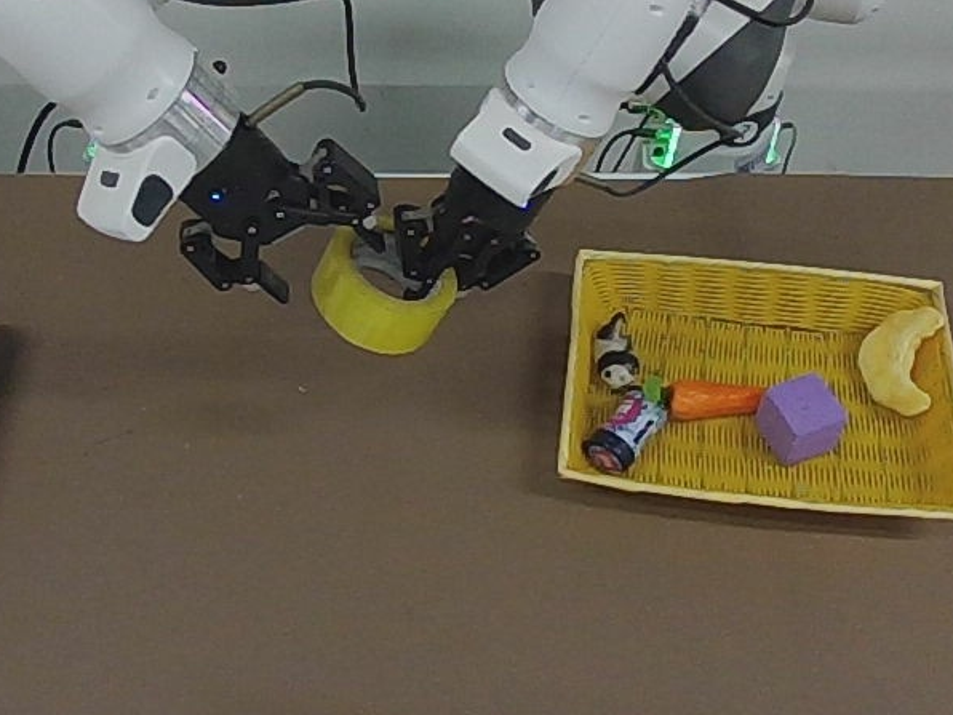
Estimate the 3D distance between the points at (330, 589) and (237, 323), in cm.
33.8
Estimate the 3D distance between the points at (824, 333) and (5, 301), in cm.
92.1
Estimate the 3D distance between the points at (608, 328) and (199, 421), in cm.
44.9
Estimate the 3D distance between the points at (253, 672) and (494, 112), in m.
0.53
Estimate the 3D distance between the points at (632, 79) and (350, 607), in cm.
53.0
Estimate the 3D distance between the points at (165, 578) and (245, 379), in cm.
23.5
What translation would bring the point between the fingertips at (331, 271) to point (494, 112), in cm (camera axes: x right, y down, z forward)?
12.2, -10.1, -10.1
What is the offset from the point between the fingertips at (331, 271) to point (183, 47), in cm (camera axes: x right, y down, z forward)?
-7.3, -11.7, -19.3
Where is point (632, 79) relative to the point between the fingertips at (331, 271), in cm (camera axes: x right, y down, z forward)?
21.1, -11.6, -12.8
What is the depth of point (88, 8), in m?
0.55
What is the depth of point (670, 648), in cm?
89.2
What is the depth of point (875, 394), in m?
1.03
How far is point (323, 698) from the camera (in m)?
0.86
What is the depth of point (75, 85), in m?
0.57
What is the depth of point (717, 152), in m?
1.36
